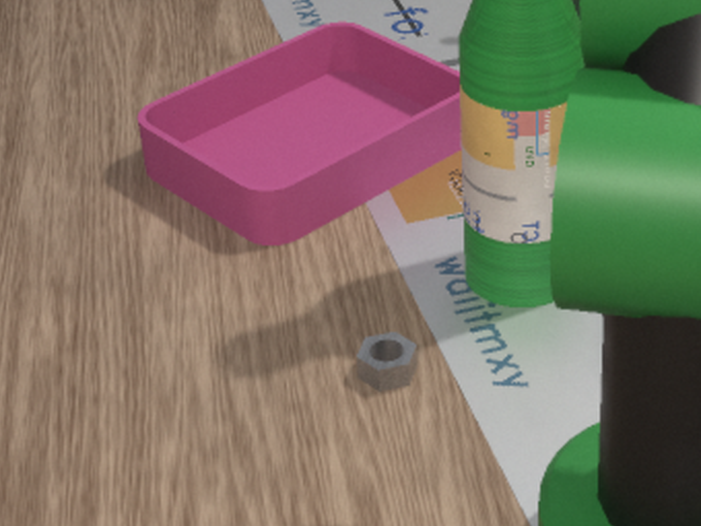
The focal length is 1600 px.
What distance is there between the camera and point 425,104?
37.97 inches

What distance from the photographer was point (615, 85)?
1.778ft

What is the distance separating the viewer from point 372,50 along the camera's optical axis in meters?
0.982

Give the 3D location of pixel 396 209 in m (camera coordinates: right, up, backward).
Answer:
(0.026, 0.030, -0.883)

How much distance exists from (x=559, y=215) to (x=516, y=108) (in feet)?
0.704

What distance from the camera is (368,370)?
759mm

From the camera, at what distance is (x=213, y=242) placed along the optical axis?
0.869 m

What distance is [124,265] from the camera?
85.8 cm

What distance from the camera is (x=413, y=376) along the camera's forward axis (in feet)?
2.517

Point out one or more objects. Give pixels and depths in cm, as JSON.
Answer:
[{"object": "bottle", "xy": [516, 81], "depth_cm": 72.8}, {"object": "tray", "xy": [304, 128], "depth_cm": 95.3}, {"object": "nut", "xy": [386, 362], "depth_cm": 75.7}]

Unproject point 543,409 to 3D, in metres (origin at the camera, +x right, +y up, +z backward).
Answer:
(0.090, -0.068, -0.742)

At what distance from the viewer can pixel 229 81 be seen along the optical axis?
3.125 feet
